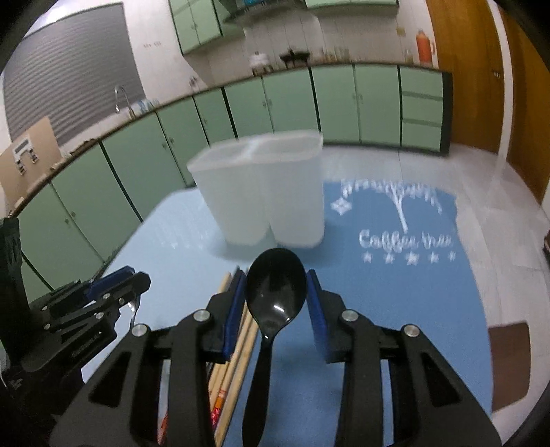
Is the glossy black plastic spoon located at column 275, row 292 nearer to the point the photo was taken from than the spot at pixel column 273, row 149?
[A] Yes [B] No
[A] Yes
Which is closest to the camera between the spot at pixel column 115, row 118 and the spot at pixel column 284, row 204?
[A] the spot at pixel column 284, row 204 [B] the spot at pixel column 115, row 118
[A] the spot at pixel column 284, row 204
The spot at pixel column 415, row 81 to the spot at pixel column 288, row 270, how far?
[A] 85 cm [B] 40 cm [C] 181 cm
[C] 181 cm
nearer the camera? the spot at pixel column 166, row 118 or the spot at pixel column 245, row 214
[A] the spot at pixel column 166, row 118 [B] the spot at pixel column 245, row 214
[B] the spot at pixel column 245, row 214
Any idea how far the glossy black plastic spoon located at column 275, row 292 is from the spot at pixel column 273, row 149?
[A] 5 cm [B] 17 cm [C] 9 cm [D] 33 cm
[B] 17 cm
